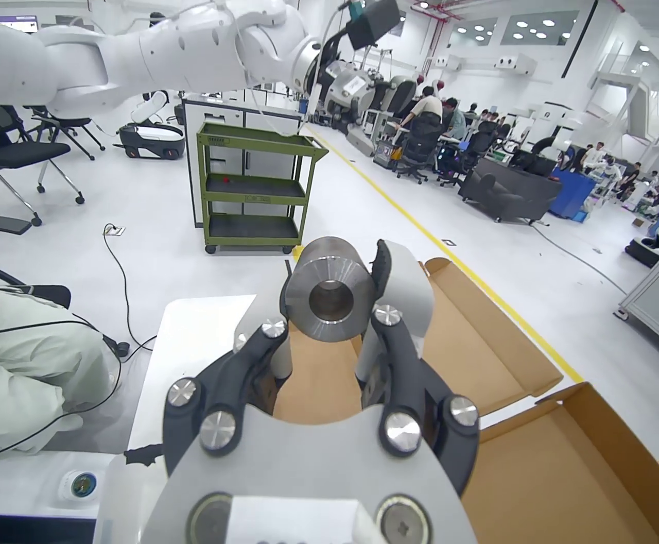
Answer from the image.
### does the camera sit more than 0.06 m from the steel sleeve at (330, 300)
yes

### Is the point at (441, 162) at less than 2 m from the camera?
no

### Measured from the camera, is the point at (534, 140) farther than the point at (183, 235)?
yes

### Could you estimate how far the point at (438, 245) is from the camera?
I'd estimate 2.1 m.

